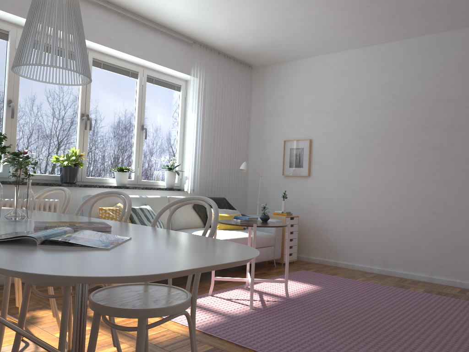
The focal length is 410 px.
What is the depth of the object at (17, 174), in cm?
177.3
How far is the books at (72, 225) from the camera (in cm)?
159.4
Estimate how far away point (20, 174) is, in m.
1.883
